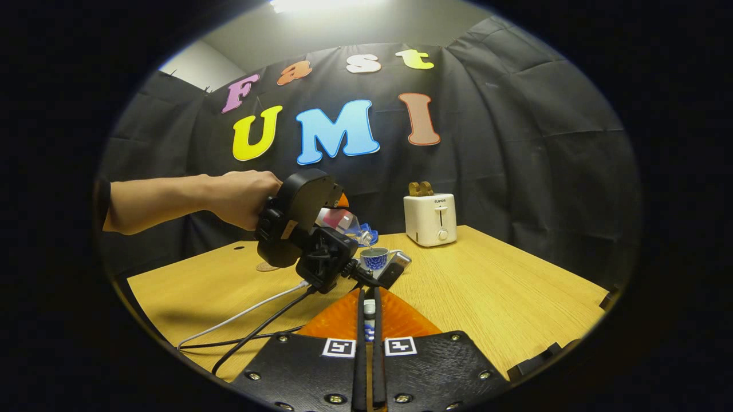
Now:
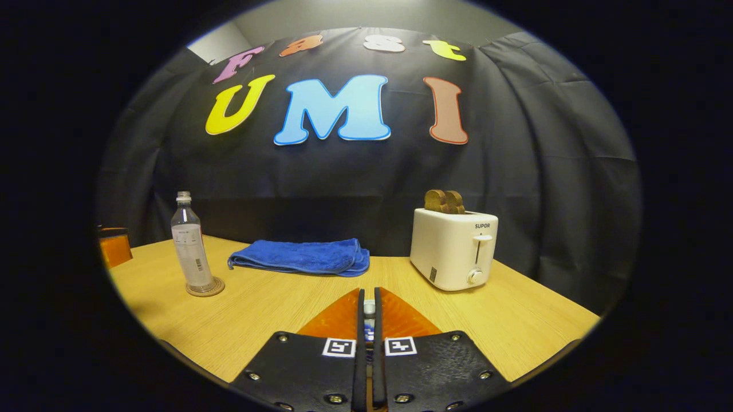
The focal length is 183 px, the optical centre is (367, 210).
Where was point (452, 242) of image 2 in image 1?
[423, 214]
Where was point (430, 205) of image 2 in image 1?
[412, 193]
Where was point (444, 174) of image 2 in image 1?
[426, 168]
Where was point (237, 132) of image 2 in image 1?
[265, 157]
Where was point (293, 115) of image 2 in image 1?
[307, 141]
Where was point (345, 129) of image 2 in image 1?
[348, 148]
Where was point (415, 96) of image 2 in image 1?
[394, 112]
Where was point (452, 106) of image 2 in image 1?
[425, 114]
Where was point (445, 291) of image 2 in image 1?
[425, 247]
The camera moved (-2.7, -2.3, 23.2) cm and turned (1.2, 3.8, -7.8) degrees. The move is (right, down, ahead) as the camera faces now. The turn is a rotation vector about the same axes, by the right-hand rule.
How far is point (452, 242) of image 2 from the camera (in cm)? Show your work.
In image 1: (423, 214)
Lens distortion: too large to triangulate
Depth ≈ 29.4 cm
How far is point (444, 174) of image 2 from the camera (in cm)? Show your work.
In image 1: (426, 168)
Lens distortion: too large to triangulate
Depth ≈ 52.5 cm
